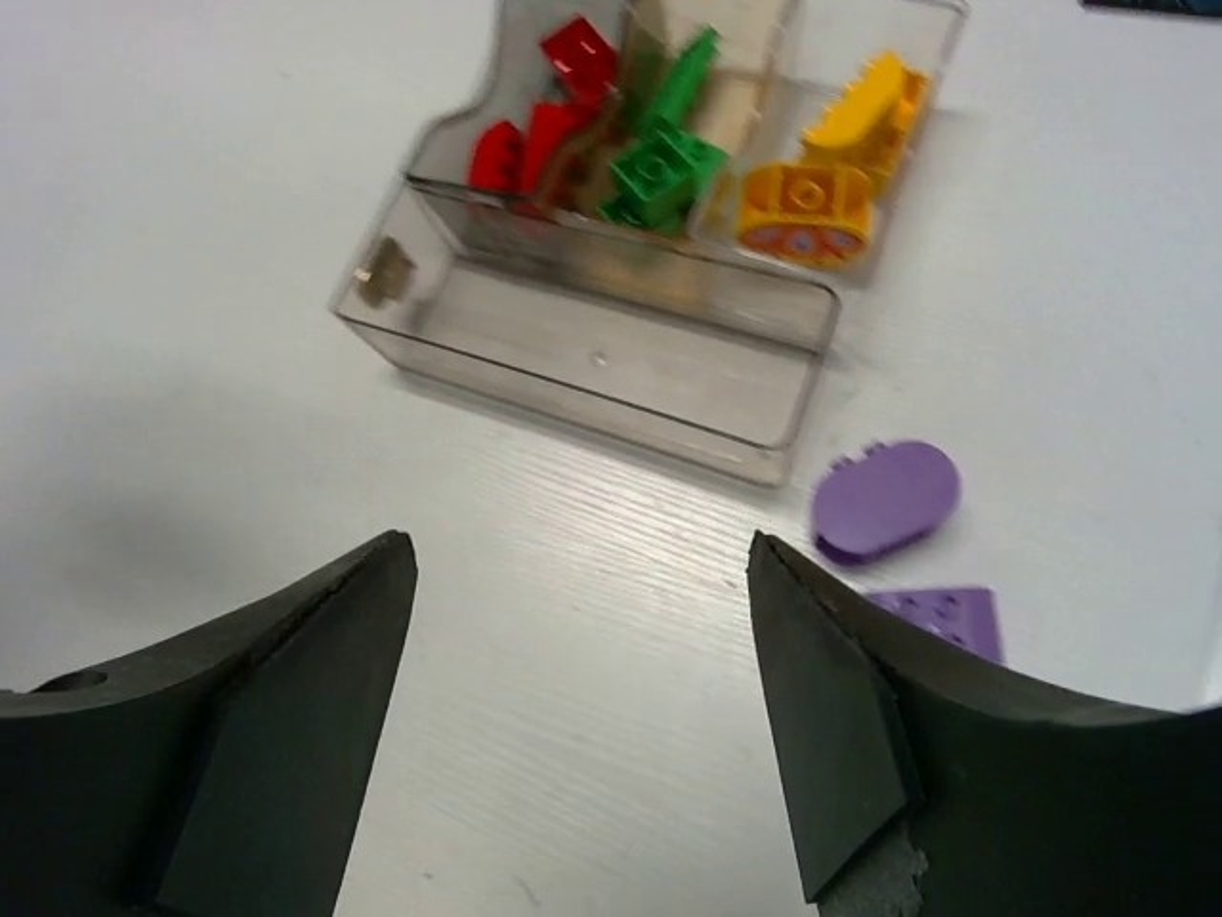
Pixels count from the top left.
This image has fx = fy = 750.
Scanning the photo from top to bottom, which of the purple lego near x=881, y=501 or the green lego near x=673, y=104 would you reach first? Format: JSON
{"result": "the green lego"}
If the picture were mirrored top-to-bottom, would the purple lego near x=881, y=501 then sit nearer the bottom edge than the green lego near x=673, y=104? Format: JSON
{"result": "no"}
If you subtract the horizontal image position of the green lego near x=673, y=104 from that of the purple lego near x=881, y=501, measured from the left edge, is the result positive? Format: JSON
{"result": "yes"}
Placing cropped thumbnails of the purple lego near x=881, y=501 and the green lego near x=673, y=104 side by side in their original left-to-right order, which would be at the left end, the purple lego near x=881, y=501 or the green lego near x=673, y=104? Format: JSON
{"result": "the green lego"}
